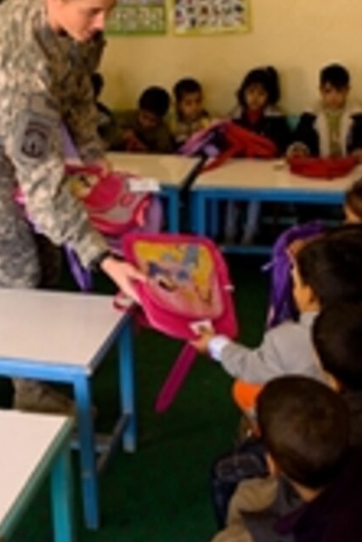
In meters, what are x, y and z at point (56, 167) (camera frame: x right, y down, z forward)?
(-0.31, -0.26, 2.22)

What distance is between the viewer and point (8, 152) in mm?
2267

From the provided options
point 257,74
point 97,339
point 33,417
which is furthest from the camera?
point 257,74

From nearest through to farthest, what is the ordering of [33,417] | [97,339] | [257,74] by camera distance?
[33,417] < [97,339] < [257,74]

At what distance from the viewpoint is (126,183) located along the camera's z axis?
8.92 ft

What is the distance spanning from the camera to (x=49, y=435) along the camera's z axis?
1.86 m

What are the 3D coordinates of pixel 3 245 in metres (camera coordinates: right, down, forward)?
(-0.51, -0.07, 2.57)

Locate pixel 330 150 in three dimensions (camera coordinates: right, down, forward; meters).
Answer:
(0.73, -0.59, 4.37)

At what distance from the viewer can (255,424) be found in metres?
2.22

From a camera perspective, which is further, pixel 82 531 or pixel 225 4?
pixel 225 4

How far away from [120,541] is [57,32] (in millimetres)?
1341

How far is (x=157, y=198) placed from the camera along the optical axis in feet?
9.67

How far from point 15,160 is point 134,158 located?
2006 mm

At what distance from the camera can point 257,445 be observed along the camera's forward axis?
84.7 inches

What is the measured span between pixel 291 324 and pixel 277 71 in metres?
2.71

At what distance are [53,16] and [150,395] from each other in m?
1.42

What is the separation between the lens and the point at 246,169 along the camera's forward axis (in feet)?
13.4

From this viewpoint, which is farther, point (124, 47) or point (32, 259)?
point (124, 47)

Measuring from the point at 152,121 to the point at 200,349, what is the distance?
2.45 meters

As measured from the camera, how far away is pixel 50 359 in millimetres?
2206

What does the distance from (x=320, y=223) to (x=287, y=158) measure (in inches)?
54.4

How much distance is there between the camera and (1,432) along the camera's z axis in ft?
6.12

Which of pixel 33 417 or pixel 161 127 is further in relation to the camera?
pixel 161 127
